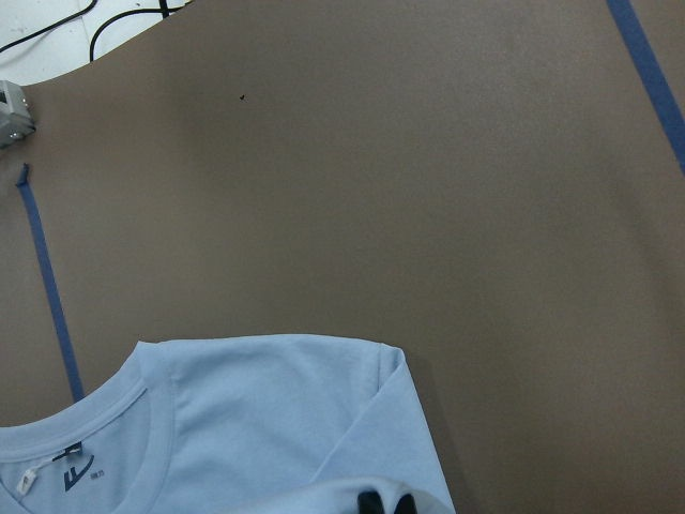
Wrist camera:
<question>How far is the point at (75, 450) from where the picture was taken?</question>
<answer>Approximately 13.4 inches.</answer>
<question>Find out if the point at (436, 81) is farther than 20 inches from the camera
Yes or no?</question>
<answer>No.</answer>
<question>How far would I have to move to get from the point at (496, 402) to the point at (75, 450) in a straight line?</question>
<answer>Approximately 11.1 inches.</answer>
